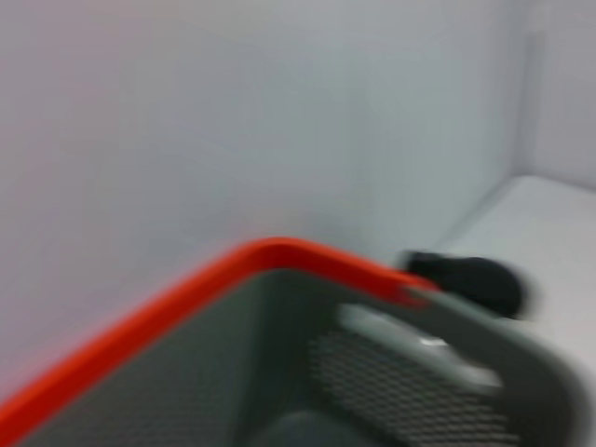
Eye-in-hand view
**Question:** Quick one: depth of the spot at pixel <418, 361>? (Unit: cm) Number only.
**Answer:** 40.3

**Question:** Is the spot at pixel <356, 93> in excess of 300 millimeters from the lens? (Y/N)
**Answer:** Y

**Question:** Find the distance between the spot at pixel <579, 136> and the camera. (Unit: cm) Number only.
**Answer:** 77.1

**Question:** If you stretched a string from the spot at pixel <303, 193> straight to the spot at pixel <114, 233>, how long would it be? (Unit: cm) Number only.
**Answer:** 18.4

